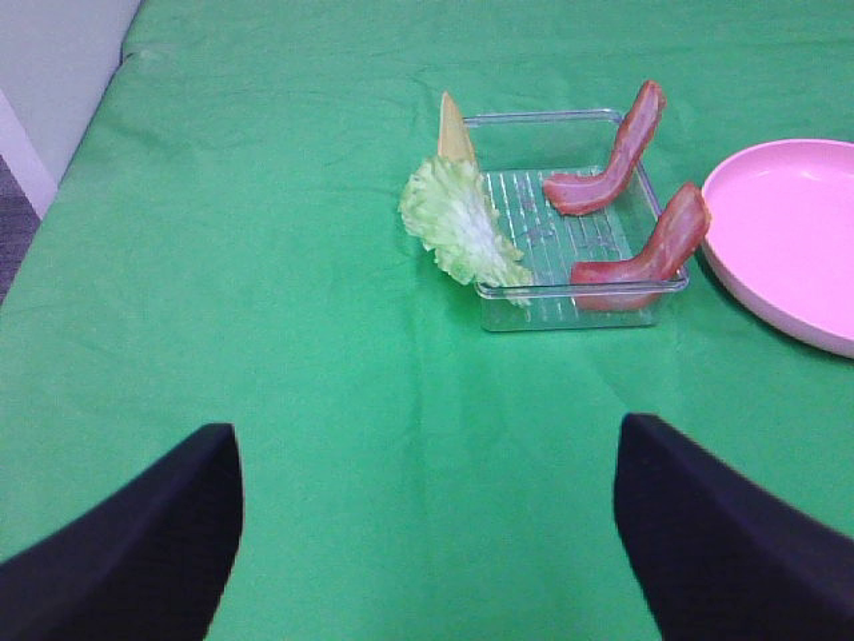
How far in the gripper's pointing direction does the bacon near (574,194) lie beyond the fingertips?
42.1 cm

